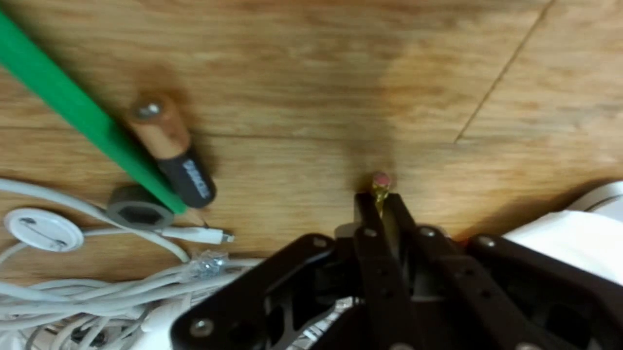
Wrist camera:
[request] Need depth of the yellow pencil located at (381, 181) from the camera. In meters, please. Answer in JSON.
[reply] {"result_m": 0.155}
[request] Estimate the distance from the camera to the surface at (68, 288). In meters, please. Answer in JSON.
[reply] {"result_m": 0.219}
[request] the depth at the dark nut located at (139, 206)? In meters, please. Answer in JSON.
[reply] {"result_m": 0.151}
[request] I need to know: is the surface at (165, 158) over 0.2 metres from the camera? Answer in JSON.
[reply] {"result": false}
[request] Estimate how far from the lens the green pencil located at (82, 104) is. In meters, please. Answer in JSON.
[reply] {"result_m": 0.104}
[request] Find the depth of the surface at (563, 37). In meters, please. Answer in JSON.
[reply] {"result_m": 0.105}
